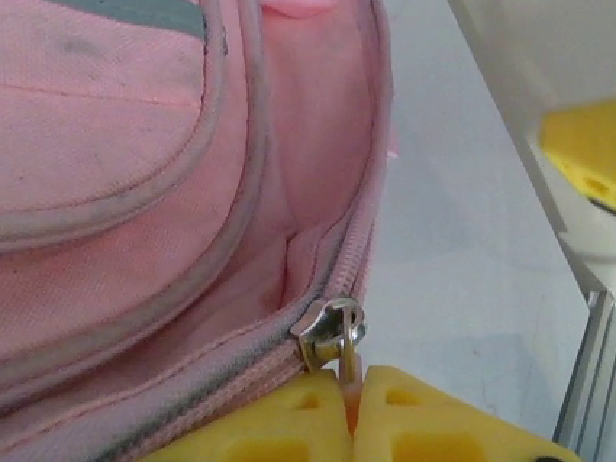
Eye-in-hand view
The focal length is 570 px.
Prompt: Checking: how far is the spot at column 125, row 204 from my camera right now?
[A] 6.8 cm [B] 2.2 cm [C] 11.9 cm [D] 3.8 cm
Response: C

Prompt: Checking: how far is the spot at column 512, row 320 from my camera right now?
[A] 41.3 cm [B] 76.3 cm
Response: A

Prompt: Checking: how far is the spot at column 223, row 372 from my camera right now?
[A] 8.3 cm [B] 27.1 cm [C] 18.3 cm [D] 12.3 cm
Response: A

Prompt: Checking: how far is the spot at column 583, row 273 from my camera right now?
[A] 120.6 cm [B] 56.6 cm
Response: B

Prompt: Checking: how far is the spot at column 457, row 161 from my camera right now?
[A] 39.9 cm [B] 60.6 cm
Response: A

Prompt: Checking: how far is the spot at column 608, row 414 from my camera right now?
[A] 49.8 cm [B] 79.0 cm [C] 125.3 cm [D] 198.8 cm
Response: A

